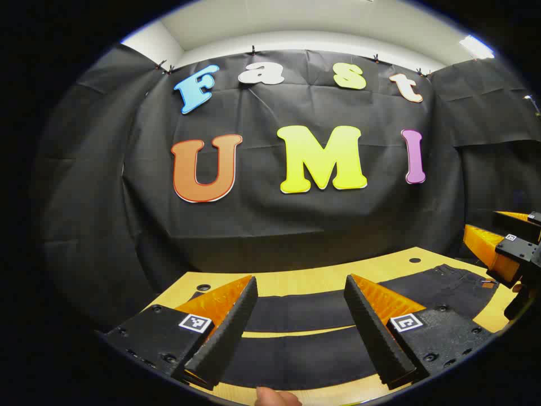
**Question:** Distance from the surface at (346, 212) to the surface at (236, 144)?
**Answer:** 20.6 in

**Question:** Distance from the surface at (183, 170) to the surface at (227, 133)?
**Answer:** 9.5 in

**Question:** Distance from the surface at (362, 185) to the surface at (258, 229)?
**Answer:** 17.2 in

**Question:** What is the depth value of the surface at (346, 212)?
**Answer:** 24.9 in

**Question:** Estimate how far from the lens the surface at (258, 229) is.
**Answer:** 25.6 in

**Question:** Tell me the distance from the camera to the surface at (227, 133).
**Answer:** 26.6 in

